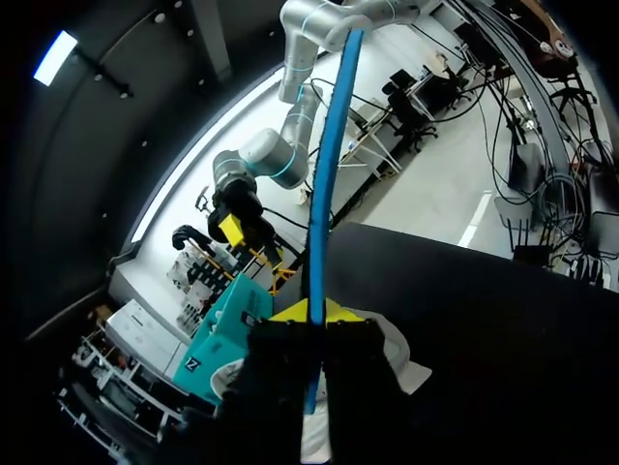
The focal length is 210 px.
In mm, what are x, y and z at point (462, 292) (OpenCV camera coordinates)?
(181, 77, 190)

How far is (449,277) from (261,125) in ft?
11.115

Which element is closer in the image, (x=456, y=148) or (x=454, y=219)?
(x=454, y=219)

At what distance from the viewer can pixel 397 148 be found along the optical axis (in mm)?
3265

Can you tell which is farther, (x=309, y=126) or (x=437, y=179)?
(x=437, y=179)

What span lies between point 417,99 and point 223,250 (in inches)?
158.84

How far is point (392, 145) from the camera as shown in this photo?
3249 millimetres

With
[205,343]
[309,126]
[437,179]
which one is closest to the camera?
[205,343]

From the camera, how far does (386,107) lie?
3188 mm

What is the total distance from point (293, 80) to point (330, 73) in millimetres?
3492

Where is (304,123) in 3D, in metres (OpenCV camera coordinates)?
(-0.030, -0.322, 0.570)

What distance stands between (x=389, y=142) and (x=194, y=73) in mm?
3495

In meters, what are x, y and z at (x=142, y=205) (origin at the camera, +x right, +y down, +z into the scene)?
(-2.871, -0.375, 2.506)

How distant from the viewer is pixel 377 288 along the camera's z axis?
33.5 centimetres

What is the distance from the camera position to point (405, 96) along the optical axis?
227.8cm

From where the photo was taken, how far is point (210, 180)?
295.4 cm

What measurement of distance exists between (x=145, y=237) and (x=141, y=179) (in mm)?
1143

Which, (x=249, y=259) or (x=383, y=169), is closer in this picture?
(x=249, y=259)

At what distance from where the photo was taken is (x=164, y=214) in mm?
2911

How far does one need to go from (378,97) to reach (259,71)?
2.218 metres

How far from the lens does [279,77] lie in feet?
8.765

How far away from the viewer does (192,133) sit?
2530 mm

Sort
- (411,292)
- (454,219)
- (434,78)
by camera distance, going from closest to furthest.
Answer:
(411,292), (454,219), (434,78)
